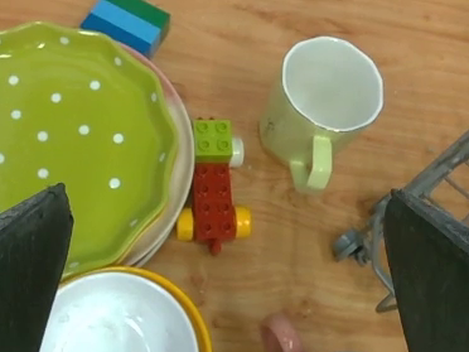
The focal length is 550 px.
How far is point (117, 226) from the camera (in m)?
0.39
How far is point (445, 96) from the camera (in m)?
0.57
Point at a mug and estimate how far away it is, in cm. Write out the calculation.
Location: (327, 93)
Edge pixels: (278, 157), (358, 49)
Size in pixels = √((358 − 278)² + (157 − 49)²) = 134 px
Physical size ≈ 11.2 cm
Depth = focal length × physical size / size in pixels = 550 × 11.2 / 134 = 46.0 cm
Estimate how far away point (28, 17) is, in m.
0.52
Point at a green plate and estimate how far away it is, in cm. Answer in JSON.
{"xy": [38, 112], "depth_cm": 40.6}
